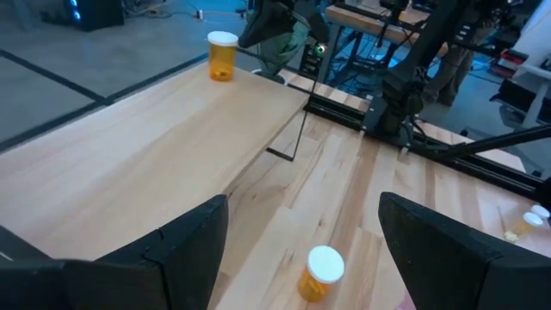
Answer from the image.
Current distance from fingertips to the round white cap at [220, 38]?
381 mm
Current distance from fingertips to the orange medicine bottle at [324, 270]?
243 mm
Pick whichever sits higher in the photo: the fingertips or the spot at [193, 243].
the fingertips
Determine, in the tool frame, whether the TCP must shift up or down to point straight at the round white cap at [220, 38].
up
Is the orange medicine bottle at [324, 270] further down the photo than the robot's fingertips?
yes
